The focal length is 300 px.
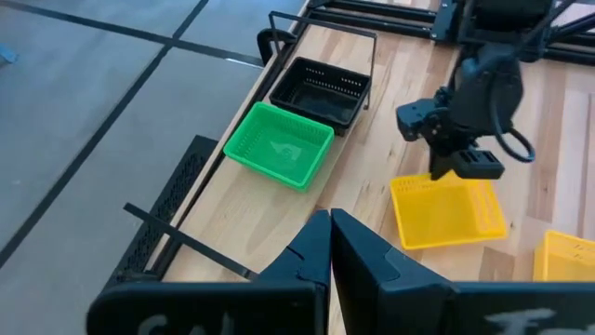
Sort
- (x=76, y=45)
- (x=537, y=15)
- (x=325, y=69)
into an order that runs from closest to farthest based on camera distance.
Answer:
(x=537, y=15)
(x=325, y=69)
(x=76, y=45)

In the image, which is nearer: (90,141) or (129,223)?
(129,223)

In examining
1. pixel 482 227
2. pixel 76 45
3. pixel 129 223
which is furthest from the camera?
pixel 76 45

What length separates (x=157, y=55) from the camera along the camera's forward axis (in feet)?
6.916

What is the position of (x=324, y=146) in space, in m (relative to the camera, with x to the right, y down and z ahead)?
(0.039, -0.038, 0.479)

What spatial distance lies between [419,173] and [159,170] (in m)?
1.488

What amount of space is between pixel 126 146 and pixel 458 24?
1.776m

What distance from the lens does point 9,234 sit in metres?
1.605

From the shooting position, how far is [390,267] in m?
0.064

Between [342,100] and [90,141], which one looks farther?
[90,141]

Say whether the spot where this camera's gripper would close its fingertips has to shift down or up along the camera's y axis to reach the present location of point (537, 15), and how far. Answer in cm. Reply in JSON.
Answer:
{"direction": "up", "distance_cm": 17.8}

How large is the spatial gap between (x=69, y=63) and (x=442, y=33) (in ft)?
8.446

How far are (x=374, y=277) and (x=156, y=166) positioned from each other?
181.5cm

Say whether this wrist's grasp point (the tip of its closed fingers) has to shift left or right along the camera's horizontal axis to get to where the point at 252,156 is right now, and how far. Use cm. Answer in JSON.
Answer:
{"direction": "left", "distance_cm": 9.7}

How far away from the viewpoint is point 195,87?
191.1 centimetres

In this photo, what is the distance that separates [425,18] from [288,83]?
0.404 m

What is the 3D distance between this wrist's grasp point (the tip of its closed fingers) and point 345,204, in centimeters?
45.1

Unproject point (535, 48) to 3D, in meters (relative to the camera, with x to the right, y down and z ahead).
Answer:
(0.251, -0.130, 0.317)

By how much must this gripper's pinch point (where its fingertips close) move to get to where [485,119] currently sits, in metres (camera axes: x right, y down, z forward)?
(0.194, -0.075, 0.219)

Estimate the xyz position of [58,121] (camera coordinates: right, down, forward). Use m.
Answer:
(-1.579, -0.320, 1.939)

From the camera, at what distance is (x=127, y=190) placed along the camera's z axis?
163.0 cm

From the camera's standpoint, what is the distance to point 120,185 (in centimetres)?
165.2

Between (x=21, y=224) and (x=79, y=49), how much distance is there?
4.515 feet

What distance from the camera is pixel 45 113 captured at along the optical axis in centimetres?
199.2

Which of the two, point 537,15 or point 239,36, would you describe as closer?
point 537,15

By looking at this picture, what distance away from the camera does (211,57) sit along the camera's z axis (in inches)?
79.74

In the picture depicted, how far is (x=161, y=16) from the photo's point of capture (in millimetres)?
2318
